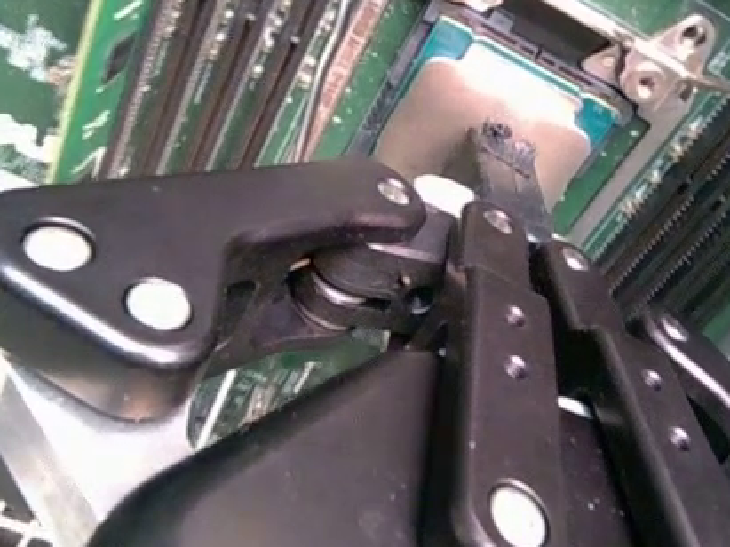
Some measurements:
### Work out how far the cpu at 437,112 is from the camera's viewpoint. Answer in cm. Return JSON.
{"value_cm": 15.0}

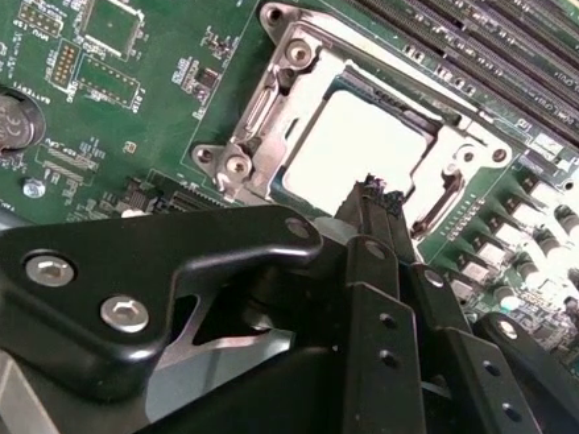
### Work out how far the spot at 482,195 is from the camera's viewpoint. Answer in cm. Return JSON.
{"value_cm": 19.8}

